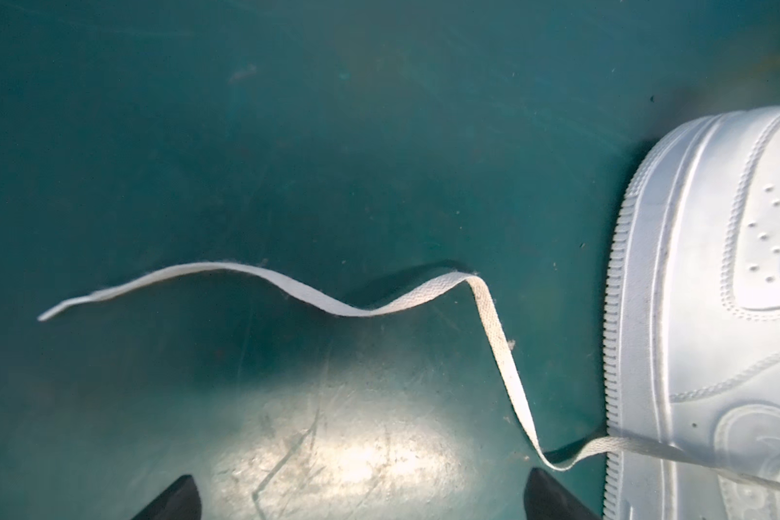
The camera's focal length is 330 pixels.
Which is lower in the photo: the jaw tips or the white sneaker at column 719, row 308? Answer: the jaw tips
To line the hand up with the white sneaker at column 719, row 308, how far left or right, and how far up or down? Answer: right by 17 cm, up by 2 cm
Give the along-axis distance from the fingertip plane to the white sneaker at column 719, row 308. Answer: 7 cm
